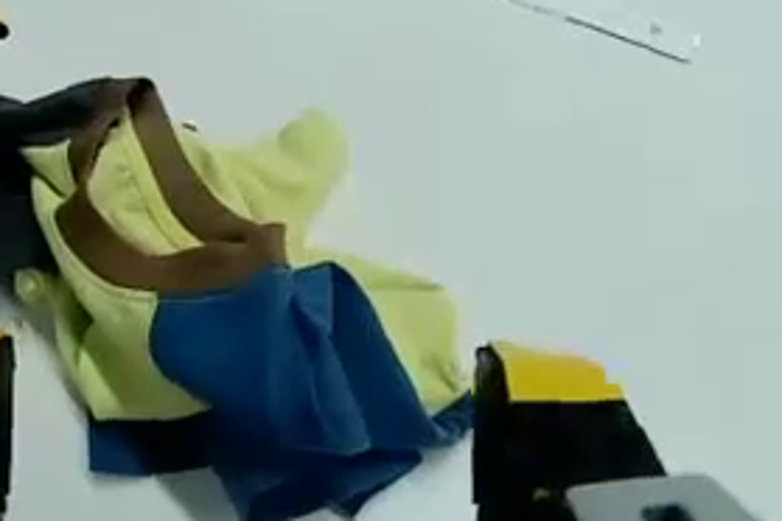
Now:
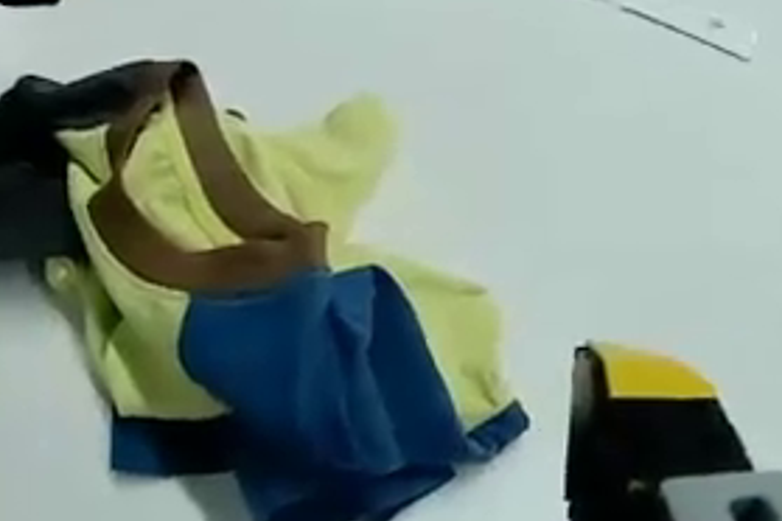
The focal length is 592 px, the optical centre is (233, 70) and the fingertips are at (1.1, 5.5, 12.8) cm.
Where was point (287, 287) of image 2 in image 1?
[250, 284]
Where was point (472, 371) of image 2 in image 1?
[431, 360]
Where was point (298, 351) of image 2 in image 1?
[266, 344]
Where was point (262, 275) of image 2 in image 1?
[225, 276]
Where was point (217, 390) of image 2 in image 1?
[192, 387]
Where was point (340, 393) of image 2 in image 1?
[309, 380]
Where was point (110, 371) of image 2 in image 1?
[84, 376]
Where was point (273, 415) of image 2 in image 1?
[246, 405]
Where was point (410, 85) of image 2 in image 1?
[358, 98]
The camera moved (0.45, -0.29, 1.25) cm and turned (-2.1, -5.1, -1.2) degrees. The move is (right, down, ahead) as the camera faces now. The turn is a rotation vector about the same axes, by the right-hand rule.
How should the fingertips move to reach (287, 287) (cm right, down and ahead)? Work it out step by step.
Same point in image 1: (250, 284)
Lens distortion: small
With the camera's turn undone = (250, 284) rotated by (2.1, 5.1, 1.2) degrees = (298, 262)
Parallax in y = 262 - 287 = -25 px
Pixels from centre = 262 - 70 = 192 px
Depth = (focal length * move down - pixels from centre * move ahead) / parallax = (592 * (-0.29) - 192 * 1.25) / (-25) = (-171.68 - 240) / (-25) = -411.68 / (-25) = 16.5 cm
Right of the camera ≈ 1.6 cm
Down from the camera ≈ 6.4 cm
From the fingertips = (right, down, depth) - fingertips = (1.6, 6.4, 16.5) - (1.1, 5.5, 12.8) = (0.5, 0.9, 3.7) cm
Between the fingers? no
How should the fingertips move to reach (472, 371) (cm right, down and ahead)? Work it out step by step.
Same point in image 1: (431, 360)
Lens distortion: too large to triangulate
Depth ≈ 18.6 cm
Right of the camera ≈ 8.8 cm
Down from the camera ≈ 11.2 cm
From the fingertips = (right, down, depth) - fingertips = (8.8, 11.2, 18.6) - (1.1, 5.5, 12.8) = (7.7, 5.7, 5.8) cm
Between the fingers? no
